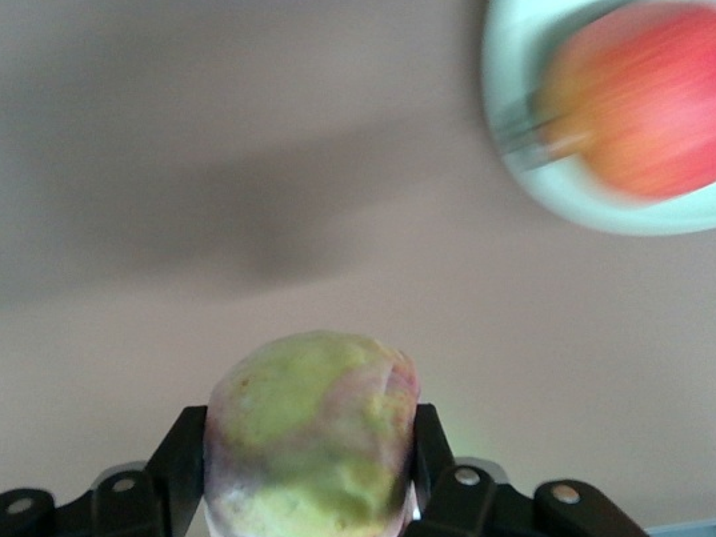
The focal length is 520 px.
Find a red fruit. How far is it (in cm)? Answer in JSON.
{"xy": [652, 91], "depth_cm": 17.1}
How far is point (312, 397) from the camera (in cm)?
13.6
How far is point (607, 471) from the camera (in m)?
0.51
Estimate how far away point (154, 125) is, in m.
0.23
